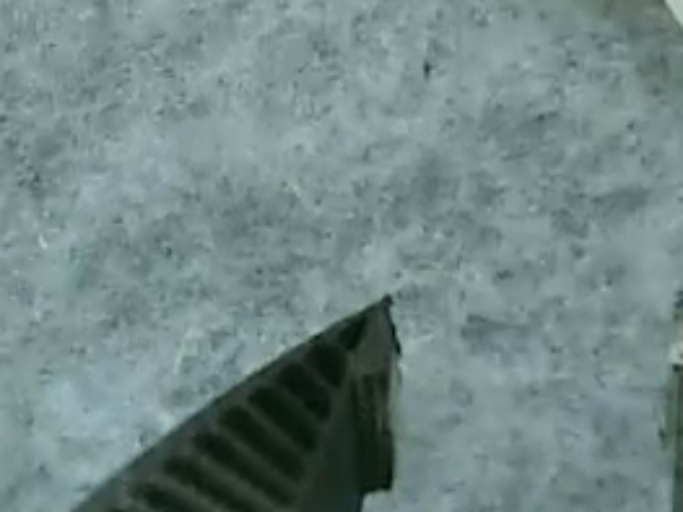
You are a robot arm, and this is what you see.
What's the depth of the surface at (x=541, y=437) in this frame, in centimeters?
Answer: about 14.1 cm
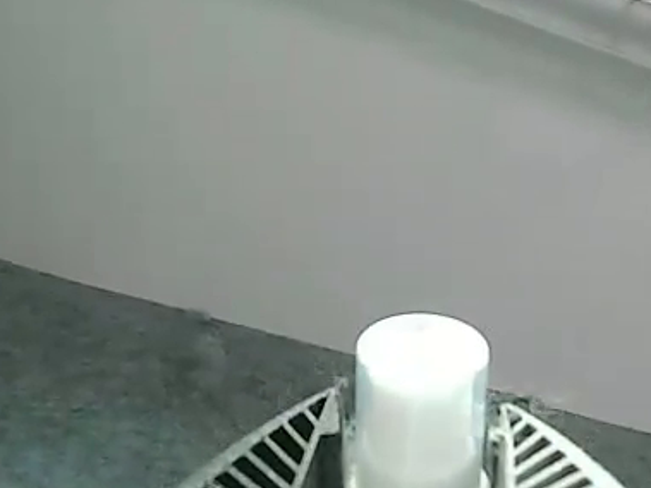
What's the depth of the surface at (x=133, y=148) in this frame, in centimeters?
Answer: about 47.4 cm
